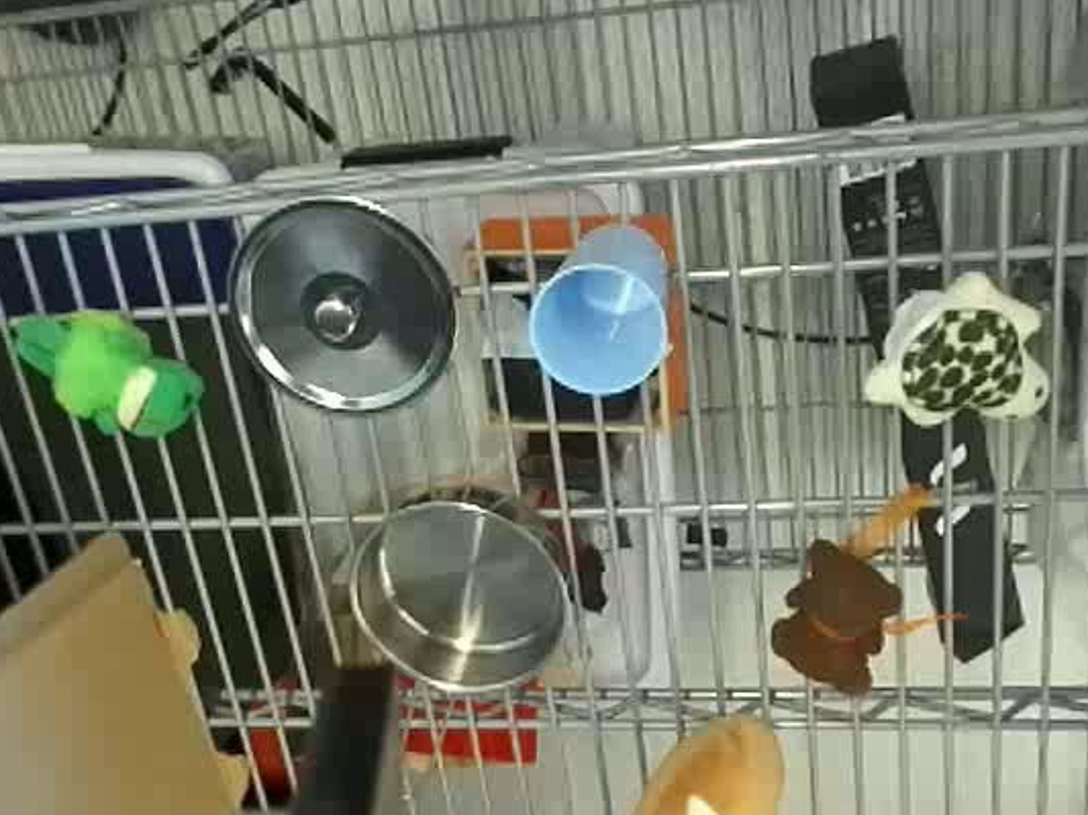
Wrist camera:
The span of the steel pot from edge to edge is 3.6 in.
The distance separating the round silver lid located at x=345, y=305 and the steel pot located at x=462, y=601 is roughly 5.4 in.
